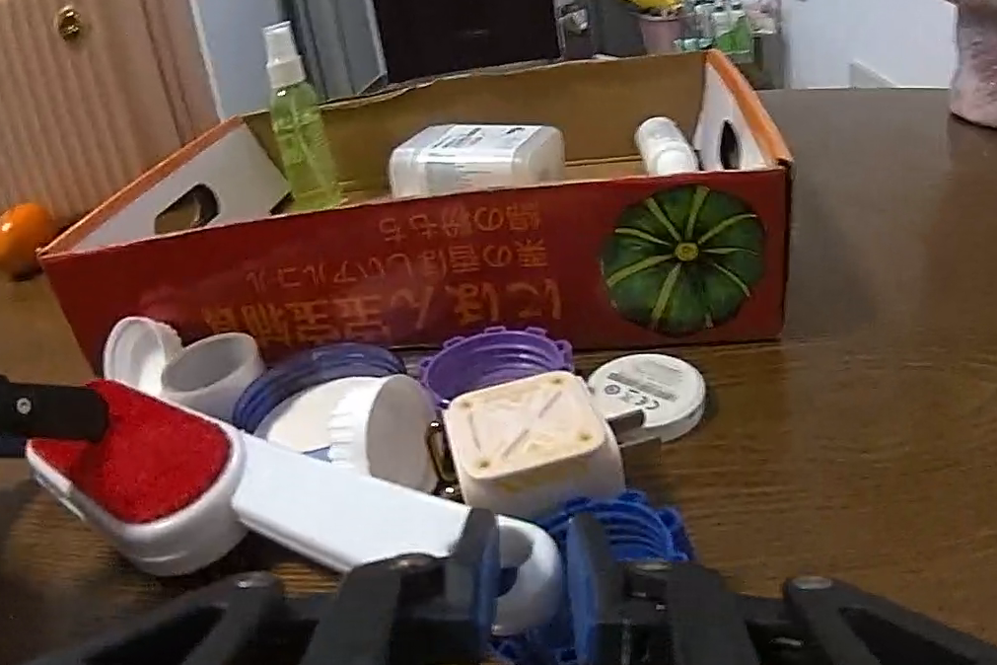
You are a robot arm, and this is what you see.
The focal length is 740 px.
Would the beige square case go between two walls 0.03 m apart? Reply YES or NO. NO.
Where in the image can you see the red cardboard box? (x=432, y=277)
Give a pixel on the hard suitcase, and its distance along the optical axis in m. I can't spot any hard suitcase.
